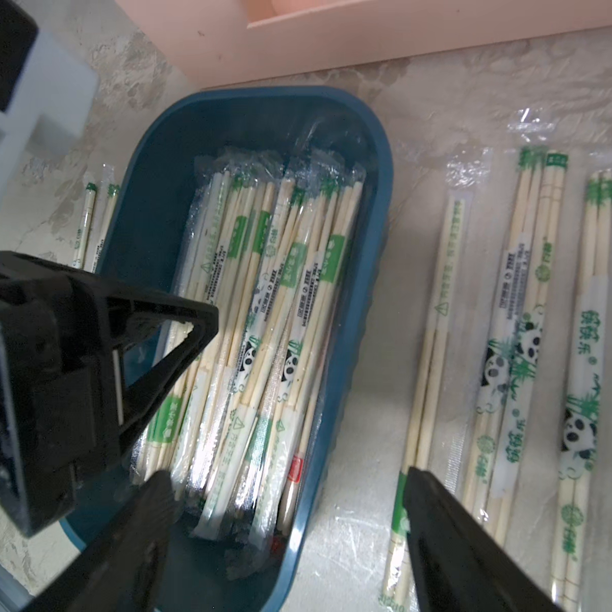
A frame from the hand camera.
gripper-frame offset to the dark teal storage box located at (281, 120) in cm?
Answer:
Left: 0.6 cm, up: 8.7 cm, forward: 15.2 cm.
